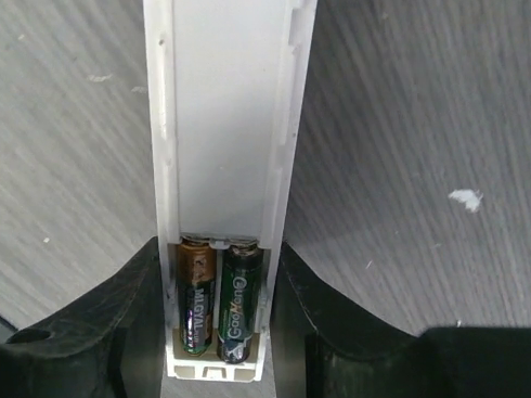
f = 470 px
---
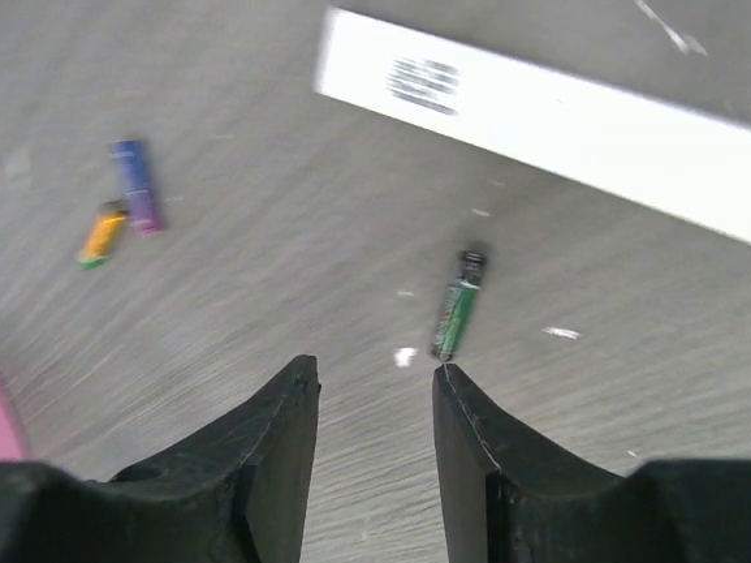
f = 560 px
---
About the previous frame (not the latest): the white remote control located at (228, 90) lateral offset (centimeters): right 0.3
